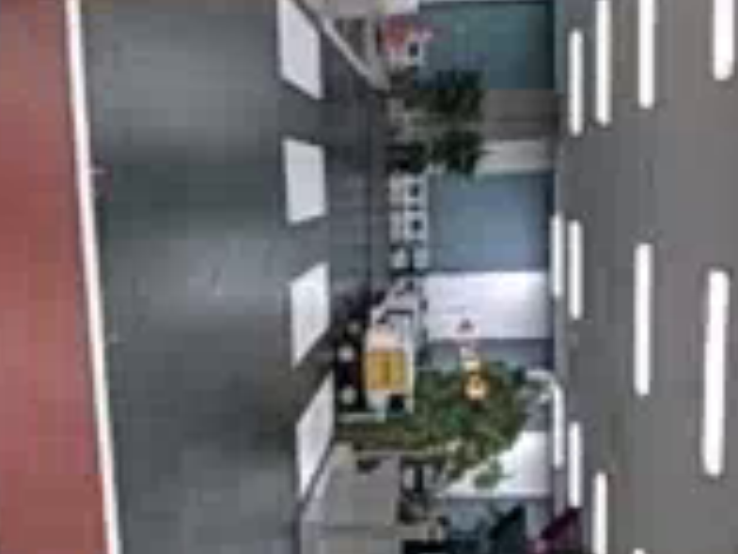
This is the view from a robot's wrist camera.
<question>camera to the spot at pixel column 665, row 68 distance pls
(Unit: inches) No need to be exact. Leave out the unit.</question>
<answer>310</answer>
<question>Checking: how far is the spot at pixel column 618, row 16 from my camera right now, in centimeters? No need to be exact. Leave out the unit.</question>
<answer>974</answer>
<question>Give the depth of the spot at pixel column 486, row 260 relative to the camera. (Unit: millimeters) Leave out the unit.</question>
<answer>13772</answer>
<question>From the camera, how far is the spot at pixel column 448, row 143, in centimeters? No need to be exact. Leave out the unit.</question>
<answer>1370</answer>
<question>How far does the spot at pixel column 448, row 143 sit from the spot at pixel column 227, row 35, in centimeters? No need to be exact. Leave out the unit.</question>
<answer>876</answer>
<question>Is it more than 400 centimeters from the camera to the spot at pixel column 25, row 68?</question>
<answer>No.</answer>
